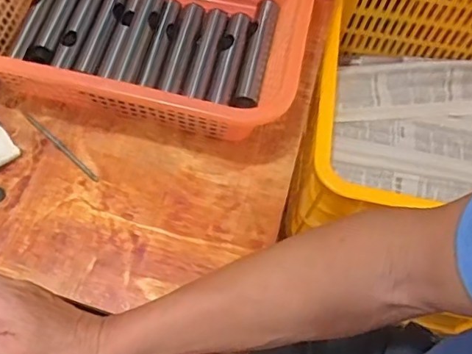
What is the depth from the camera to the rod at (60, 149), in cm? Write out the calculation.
Opposite edges: (26, 114), (97, 180)
Real size parallel to the image plane ≈ 10.1 cm
Size in the image = sqrt((97 - 26)^2 + (180 - 114)^2) = 97 px
Focal length ≈ 510 px
Distance = focal length * real size / size in the image = 510 * 10.1 / 97 = 53.1 cm
